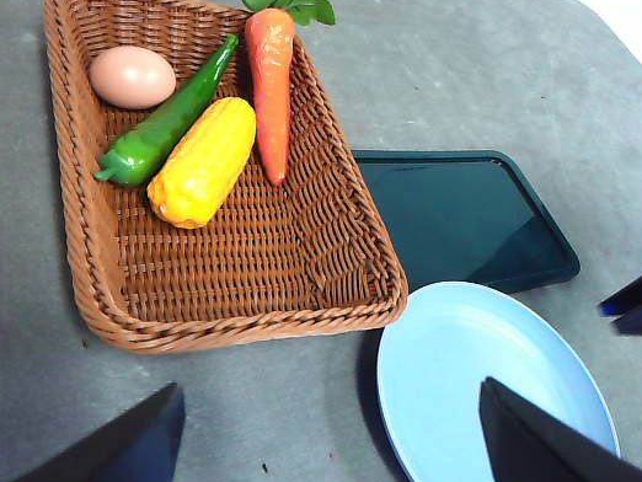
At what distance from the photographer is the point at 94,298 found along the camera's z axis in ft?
0.901

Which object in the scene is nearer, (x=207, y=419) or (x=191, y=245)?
(x=207, y=419)

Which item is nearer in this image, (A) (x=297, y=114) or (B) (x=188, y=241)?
(B) (x=188, y=241)

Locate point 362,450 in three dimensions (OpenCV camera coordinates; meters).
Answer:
(0.026, 0.134, 0.351)

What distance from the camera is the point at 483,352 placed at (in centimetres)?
43.7

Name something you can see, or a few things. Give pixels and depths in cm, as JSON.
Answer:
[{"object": "green pepper", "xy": [166, 124], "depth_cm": 39.5}, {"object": "wicker basket", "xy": [301, 279], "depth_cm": 40.4}]

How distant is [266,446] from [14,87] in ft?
1.029

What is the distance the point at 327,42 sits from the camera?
628 mm

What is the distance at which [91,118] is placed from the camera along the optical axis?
0.387 m

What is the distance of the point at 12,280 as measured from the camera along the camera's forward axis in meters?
0.331

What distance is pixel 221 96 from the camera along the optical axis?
1.587 feet

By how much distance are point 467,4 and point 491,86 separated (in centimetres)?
20.1

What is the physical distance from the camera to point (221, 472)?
31.1 centimetres

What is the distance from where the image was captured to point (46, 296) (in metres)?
0.333

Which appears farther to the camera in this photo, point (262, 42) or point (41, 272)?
point (262, 42)

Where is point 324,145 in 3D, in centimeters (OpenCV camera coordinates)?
(0.2, -7.3, 43.2)

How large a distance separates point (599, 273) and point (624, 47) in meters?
0.657

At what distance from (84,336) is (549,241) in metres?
0.443
